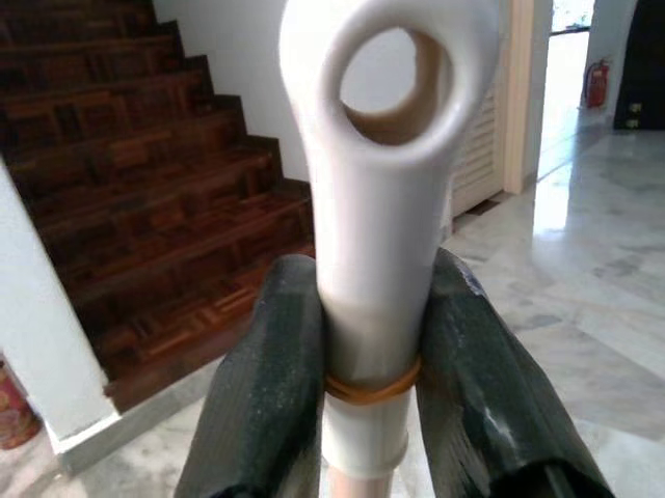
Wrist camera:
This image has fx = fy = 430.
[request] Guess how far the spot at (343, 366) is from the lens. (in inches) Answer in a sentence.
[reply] The estimated depth of the spot at (343, 366) from the camera is 3.1 inches.
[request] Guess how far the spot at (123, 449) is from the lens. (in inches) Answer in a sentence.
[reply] The estimated depth of the spot at (123, 449) from the camera is 41.3 inches.
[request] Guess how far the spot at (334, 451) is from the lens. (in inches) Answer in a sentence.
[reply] The estimated depth of the spot at (334, 451) from the camera is 3.9 inches.
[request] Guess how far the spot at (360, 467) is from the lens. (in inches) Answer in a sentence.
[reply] The estimated depth of the spot at (360, 467) from the camera is 4.0 inches.
